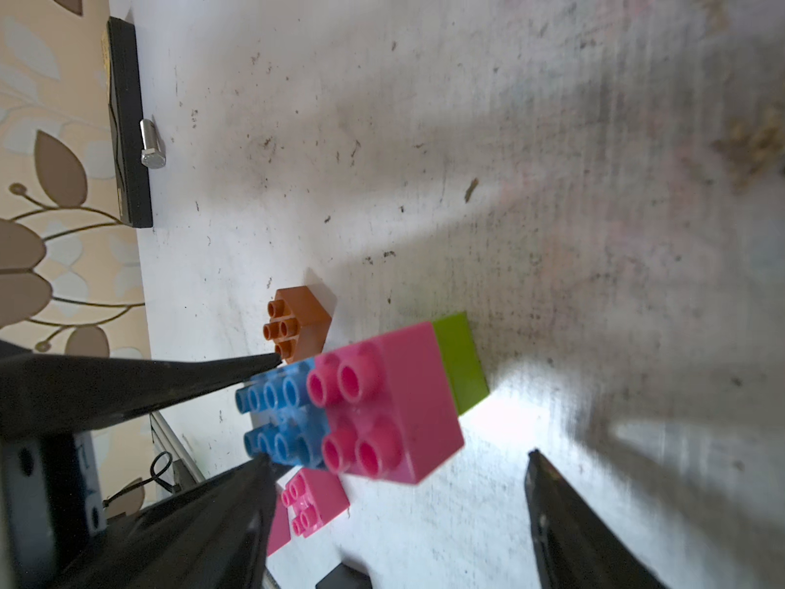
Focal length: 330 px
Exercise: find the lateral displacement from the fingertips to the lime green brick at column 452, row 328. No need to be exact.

right: 18 mm

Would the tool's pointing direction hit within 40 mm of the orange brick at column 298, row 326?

nope

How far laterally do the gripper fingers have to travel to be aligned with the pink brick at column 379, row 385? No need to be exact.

left: 6 mm

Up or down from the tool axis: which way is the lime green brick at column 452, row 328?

up

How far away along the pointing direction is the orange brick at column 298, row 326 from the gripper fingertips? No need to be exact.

87 mm

